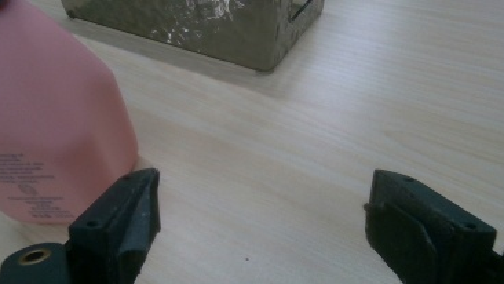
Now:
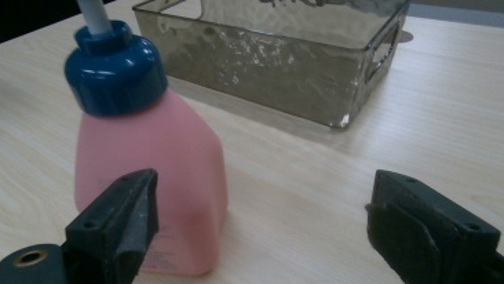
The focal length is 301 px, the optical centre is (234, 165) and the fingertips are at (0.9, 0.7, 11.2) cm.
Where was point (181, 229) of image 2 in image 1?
[60, 168]
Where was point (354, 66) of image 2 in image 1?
[272, 4]
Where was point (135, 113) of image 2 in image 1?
out of view
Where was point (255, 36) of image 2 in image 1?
out of view
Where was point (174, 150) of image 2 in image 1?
[33, 72]
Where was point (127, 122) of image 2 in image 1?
out of view
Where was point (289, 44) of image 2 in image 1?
out of view
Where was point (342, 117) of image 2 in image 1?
[267, 60]
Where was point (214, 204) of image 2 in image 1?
[104, 142]
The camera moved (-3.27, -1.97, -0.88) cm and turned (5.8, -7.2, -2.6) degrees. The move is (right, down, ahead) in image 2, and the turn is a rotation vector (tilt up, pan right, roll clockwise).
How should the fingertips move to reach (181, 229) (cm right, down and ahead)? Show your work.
Match in image 1: (60, 168)
Lens distortion: small
Without the rotation = (60, 168) rotated by (-5.8, 7.2, 2.6) degrees = (106, 191)
Parallax in x = 106 - 181 = -75 px
Pixels from centre = 106 - 234 = -128 px
Depth = (focal length * move right - pixels from centre * move ahead) / parallax = (301 * (-3.27) - (-128) * (-0.88)) / (-75) = (-984.27 - 112.64) / (-75) = -1096.91 / (-75) = 14.6 cm
Right of the camera = (x - centre x) * depth / focal length = (181 - 234) * 14.6 / 301 = -2.6 cm
Down from the camera = (y - centre y) * depth / focal length = (229 - 165) * 14.6 / 301 = 3.1 cm
From the fingertips = (right, down, depth) - fingertips = (-2.6, 3.1, 14.6) - (0.9, 0.7, 11.2) = (-3.5, 2.4, 3.4) cm
Would the fingertips close on that exact spot? no
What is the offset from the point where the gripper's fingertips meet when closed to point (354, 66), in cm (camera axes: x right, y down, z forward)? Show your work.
Match in image 1: (272, 4)
Lens distortion: small
Without the rotation = (272, 4) rotated by (-5.8, 7.2, 2.6) degrees = (315, 41)
Parallax in x = 315 - 354 = -39 px
Pixels from centre = 315 - 234 = 81 px
Depth = (focal length * move right - pixels from centre * move ahead) / parallax = (301 * (-3.27) - 81 * (-0.88)) / (-39) = (-984.27 - (-71.28)) / (-39) = -912.99 / (-39) = 23.4 cm
Right of the camera = (x - centre x) * depth / focal length = (354 - 234) * 23.4 / 301 = 9.3 cm
Down from the camera = (y - centre y) * depth / focal length = (66 - 165) * 23.4 / 301 = -7.7 cm
From the fingertips = (right, down, depth) - fingertips = (9.3, -7.7, 23.4) - (0.9, 0.7, 11.2) = (8.4, -8.4, 12.2) cm
Would the fingertips close on that exact spot? no
